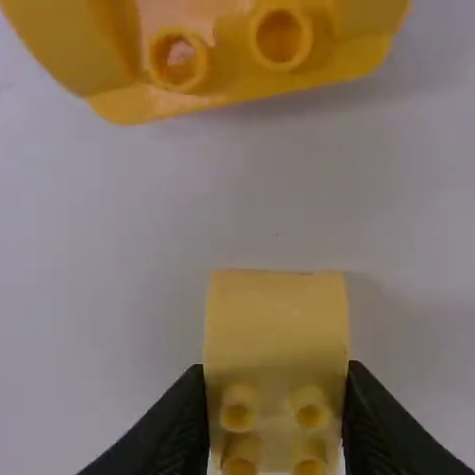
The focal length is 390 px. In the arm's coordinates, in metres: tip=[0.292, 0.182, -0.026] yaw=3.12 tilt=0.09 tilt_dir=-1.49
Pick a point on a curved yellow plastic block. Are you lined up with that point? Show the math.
Curved yellow plastic block: pixel (275, 322)
Going straight down, the gripper lands at: (278, 384)
Offset right in the image ≈ 0.001 m
Offset up in the image ≈ 0.020 m
Image right, in the arm's axes = (cos(yaw), sin(yaw)) = (cos(3.12), sin(3.12)) = (-1.000, 0.022)
Image up, in the arm's axes = (-sin(yaw), cos(yaw)) = (-0.022, -1.000)
Move = offset right × image right + offset up × image up = 0.001 × (-1.000, 0.022) + 0.020 × (-0.022, -1.000) = (-0.001, -0.020) m
Target = tip + move = (0.292, 0.182) + (-0.001, -0.020) = (0.291, 0.162) m
Length of the move = √((-0.001)² + (-0.020)²) = 0.02002 m
Lined up (within 0.02 m)? 0.02002 ≥ 0.02, so no
